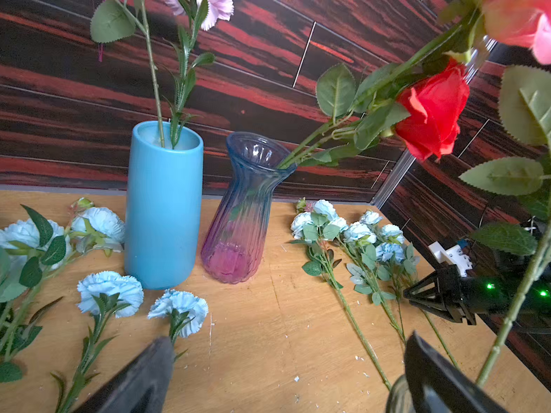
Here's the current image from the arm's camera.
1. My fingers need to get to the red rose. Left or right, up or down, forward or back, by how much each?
right 11.2 cm, then up 7.3 cm, then forward 13.1 cm
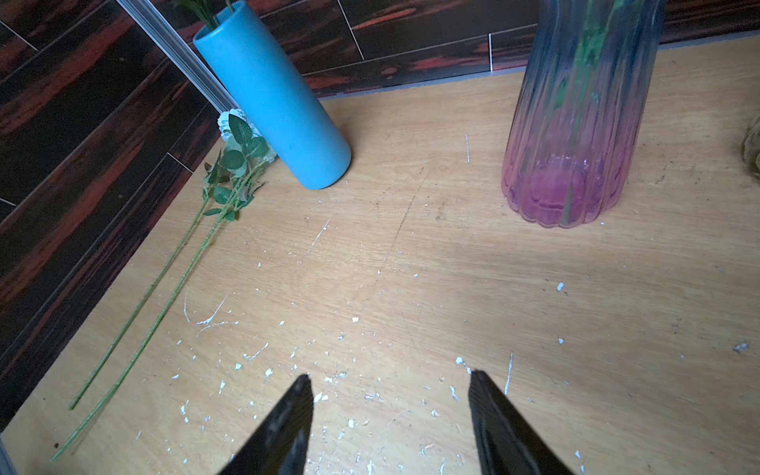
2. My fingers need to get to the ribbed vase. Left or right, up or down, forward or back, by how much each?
right 13.5 cm, then up 6.9 cm, then forward 14.8 cm
